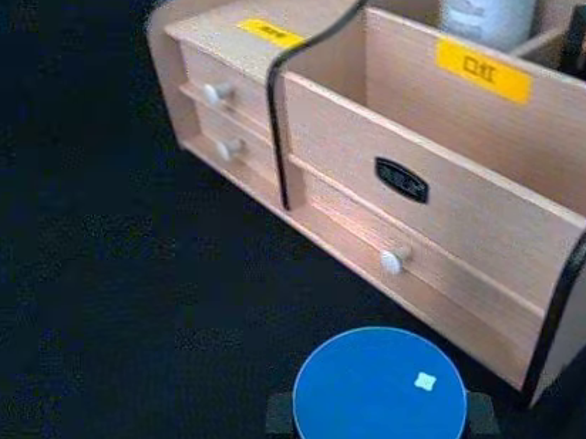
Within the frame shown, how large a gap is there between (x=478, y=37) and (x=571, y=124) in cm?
6.4

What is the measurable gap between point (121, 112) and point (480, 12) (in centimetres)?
28.6

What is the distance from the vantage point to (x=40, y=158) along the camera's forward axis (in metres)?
0.40

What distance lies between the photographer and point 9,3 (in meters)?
0.63

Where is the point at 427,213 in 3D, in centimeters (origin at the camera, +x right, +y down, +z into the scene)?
(5.7, -0.2, 23.4)

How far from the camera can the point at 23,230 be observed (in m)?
0.34

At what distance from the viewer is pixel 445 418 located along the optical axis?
139mm

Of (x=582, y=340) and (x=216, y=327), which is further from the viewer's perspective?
(x=216, y=327)

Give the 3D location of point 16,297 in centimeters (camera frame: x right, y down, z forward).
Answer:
(-14.3, 4.1, 30.5)

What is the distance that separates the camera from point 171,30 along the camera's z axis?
0.34 m

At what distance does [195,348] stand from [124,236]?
0.10 metres

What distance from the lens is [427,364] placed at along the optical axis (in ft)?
0.49

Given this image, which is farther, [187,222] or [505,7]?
[187,222]

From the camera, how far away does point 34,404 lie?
25.5 centimetres

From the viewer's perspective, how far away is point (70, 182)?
1.238 feet

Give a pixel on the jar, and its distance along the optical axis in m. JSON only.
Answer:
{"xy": [379, 408], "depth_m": 0.143}

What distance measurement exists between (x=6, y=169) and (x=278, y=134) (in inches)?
8.33
